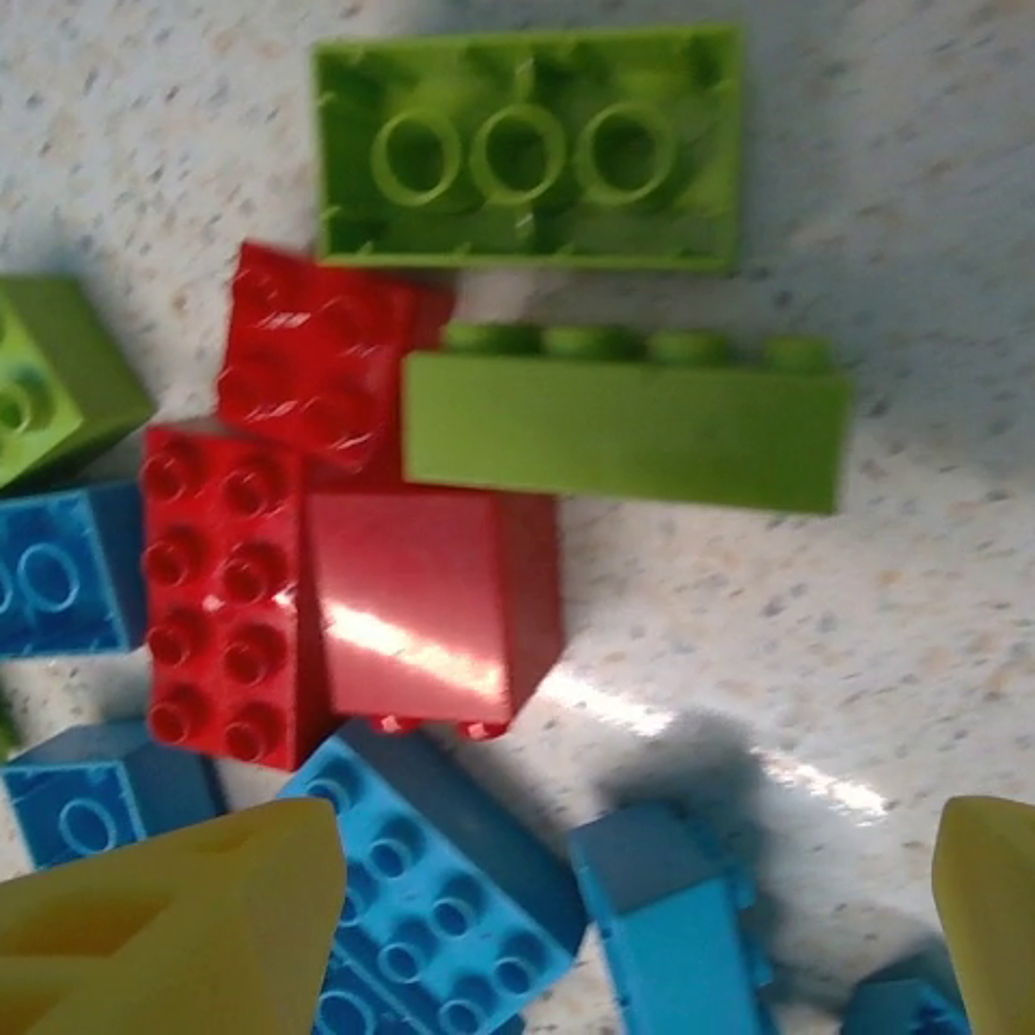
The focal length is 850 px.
[request] Compute the norm of the vector from the lime green brick at (624, 428) to the red legos at (432, 604). Round it.
[reply] approximately 4 centimetres
[request] Give the true size of the lime green brick along its longest axis. Round it.
[reply] approximately 6 centimetres
